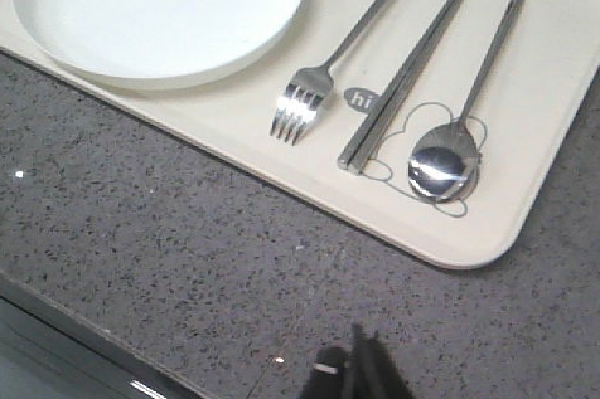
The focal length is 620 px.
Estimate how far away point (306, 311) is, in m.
0.310
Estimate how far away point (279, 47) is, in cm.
39.7
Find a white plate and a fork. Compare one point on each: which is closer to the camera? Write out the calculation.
White plate: at (136, 10), depth ≈ 40.3 cm
Fork: at (310, 84), depth ≈ 36.4 cm
Comparison: 36.4 < 40.3
Closer: fork
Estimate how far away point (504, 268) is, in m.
0.327
